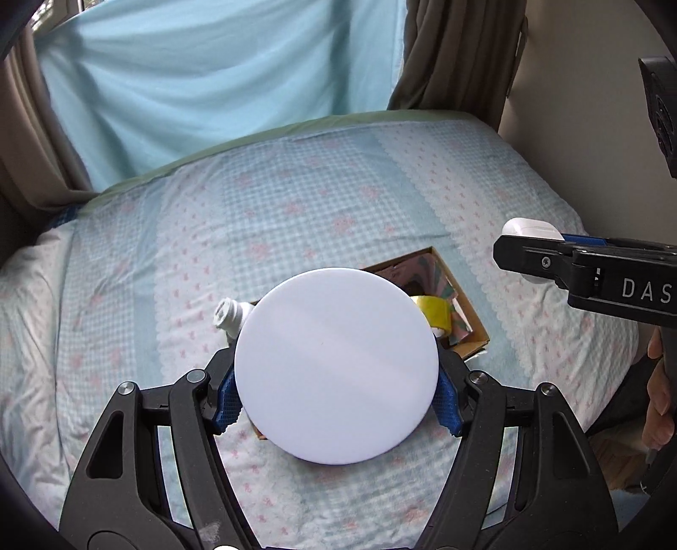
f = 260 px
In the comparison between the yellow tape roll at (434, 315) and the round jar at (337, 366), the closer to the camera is the round jar.
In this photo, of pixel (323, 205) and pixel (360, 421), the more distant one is pixel (323, 205).
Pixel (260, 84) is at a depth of 73.4 centimetres.
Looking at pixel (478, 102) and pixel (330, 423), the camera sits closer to pixel (330, 423).
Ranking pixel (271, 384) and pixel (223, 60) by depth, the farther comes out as pixel (223, 60).
